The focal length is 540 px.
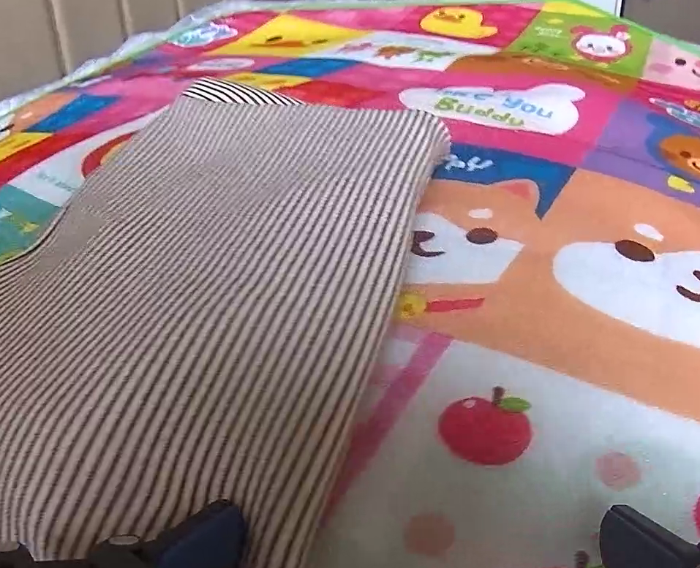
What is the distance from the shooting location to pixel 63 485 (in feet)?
0.381

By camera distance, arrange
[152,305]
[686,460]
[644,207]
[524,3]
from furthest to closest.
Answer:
[524,3] → [644,207] → [152,305] → [686,460]

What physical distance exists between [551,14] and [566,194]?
2.091 feet

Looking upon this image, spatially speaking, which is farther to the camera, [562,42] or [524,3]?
[524,3]

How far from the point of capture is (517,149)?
36.6 centimetres

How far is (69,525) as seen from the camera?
0.110m

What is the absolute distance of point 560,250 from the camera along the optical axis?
0.255 metres

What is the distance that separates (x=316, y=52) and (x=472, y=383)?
0.596m

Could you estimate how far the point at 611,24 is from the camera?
72.1 cm

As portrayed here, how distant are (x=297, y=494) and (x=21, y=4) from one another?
3.178 ft

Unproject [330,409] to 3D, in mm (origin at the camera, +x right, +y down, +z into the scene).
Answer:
(-6, 38, 164)

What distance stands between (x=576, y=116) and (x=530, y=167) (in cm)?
12.1

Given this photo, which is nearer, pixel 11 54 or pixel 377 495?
pixel 377 495

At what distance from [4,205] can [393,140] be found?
0.978 feet

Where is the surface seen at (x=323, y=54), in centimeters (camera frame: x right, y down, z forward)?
(-3.9, -29.1, 64.9)

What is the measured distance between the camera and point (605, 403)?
17.2cm

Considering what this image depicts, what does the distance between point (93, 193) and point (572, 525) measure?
0.257 meters

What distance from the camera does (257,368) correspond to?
0.170m

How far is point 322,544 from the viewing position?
5.60 inches

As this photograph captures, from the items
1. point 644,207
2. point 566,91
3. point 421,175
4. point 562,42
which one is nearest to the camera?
point 421,175

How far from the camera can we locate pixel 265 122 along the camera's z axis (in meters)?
0.292

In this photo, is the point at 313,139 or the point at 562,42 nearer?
the point at 313,139

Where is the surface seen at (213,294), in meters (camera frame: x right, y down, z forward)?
(-0.049, 0.003, 0.193)
